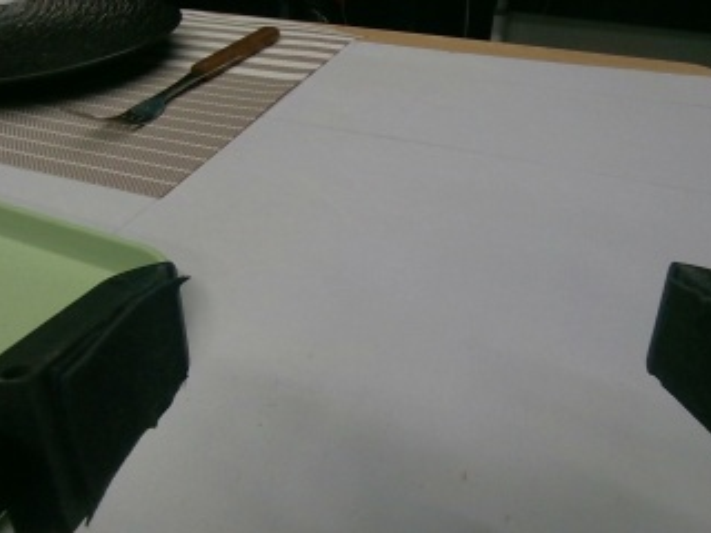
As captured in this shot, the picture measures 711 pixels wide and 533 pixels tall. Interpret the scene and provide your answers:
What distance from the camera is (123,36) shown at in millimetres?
398

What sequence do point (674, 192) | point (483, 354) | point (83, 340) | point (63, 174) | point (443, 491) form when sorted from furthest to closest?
point (63, 174)
point (674, 192)
point (483, 354)
point (443, 491)
point (83, 340)

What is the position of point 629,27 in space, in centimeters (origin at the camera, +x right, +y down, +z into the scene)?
(80.2, -69.8, 136.5)

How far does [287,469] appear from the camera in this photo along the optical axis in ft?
0.446

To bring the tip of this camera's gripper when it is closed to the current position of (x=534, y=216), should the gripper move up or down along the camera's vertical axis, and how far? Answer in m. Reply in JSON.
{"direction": "up", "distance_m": 0.029}

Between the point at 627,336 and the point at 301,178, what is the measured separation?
0.163 metres

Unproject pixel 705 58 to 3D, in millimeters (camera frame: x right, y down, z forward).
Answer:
(1001, -595, 1327)

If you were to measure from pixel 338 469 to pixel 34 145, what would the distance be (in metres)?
0.266

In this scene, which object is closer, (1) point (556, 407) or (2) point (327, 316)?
(1) point (556, 407)

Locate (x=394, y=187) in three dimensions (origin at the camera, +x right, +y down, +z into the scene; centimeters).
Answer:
(1.9, -3.9, 23.8)

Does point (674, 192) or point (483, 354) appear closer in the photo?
point (483, 354)

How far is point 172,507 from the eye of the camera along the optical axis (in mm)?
130

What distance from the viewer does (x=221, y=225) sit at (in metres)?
0.221

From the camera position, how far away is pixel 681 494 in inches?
4.90

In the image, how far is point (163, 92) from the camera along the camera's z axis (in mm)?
322

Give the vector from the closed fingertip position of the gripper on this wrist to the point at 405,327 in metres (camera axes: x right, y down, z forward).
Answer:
(0.004, 0.015, 0.060)

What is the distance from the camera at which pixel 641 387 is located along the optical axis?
0.149 metres

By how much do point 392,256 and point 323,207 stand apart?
0.154ft

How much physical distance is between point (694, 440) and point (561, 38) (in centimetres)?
161.6

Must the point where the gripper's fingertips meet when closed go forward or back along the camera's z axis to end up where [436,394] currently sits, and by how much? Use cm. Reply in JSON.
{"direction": "forward", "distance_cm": 4.0}

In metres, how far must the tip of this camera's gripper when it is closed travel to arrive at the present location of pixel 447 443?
0.054

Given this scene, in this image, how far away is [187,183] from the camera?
247 mm

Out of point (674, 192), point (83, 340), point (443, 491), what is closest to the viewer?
point (83, 340)

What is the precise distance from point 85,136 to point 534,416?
285 mm

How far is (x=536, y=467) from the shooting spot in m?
0.132

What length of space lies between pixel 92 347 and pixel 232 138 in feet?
0.778

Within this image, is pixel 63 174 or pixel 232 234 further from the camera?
pixel 63 174
